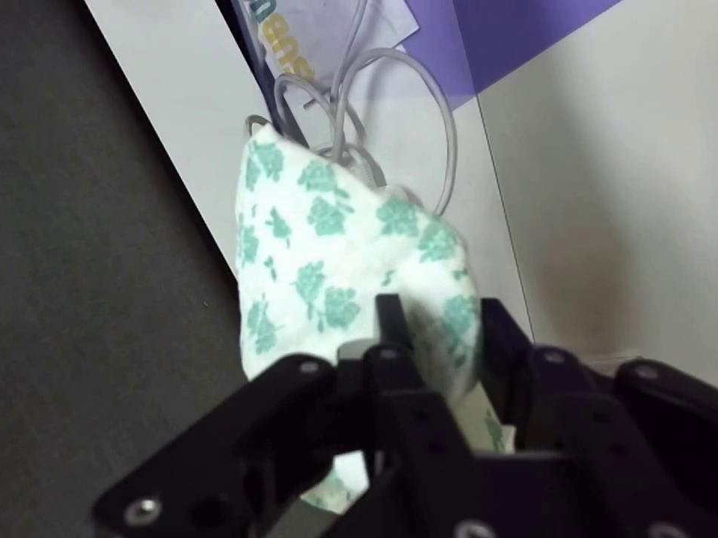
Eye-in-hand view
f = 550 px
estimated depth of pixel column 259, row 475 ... 0.10 m
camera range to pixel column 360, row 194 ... 0.18 m
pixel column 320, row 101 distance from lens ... 0.58 m
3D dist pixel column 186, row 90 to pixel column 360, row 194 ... 0.55 m
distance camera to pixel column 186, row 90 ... 0.66 m
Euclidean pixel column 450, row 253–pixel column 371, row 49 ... 0.45 m
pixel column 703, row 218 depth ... 0.53 m
